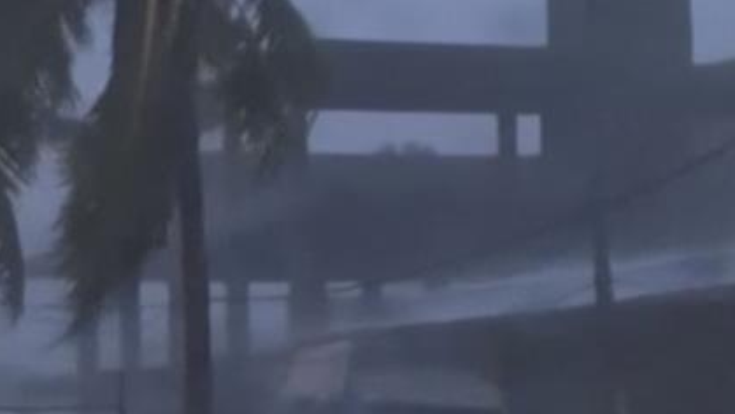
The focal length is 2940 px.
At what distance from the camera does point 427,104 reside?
158ft

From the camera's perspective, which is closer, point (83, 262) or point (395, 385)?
point (83, 262)

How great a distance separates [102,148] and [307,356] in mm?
20793

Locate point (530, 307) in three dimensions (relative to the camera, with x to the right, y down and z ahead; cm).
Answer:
(235, 145, 4248)

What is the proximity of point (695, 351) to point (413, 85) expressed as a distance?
33.9ft

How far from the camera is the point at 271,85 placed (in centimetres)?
2934

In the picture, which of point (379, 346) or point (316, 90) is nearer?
point (316, 90)

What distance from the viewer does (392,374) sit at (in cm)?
4760

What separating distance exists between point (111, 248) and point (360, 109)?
20835 mm

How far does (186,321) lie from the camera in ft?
97.9

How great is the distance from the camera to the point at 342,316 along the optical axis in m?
49.9

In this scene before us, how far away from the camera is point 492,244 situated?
48.3m

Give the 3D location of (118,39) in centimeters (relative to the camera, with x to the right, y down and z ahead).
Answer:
(-245, -165, 2895)

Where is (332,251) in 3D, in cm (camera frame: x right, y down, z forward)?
(-59, 75, 4963)

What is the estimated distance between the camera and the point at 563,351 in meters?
42.3

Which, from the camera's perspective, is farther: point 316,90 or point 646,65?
point 646,65

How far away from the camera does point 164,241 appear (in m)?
29.0

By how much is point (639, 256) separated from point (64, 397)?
11.0m

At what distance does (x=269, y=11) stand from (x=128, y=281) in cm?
304

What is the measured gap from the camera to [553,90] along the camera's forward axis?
157 feet

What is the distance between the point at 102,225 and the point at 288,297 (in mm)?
23223
